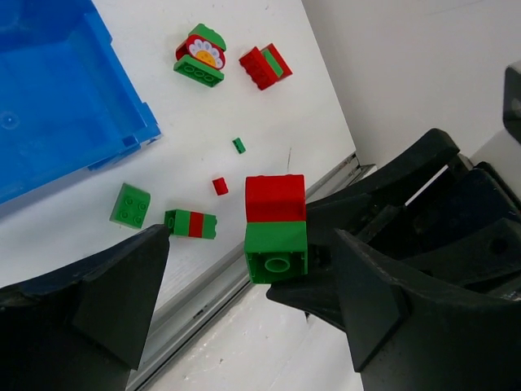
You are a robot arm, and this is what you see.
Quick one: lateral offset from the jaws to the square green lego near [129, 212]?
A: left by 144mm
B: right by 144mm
A
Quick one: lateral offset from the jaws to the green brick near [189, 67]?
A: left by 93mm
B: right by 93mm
A
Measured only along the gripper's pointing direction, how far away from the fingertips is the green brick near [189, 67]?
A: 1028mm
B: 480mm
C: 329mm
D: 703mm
C
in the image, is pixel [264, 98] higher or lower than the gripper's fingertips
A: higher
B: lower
A
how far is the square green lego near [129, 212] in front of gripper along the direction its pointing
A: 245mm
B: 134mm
B
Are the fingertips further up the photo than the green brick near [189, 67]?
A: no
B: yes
A
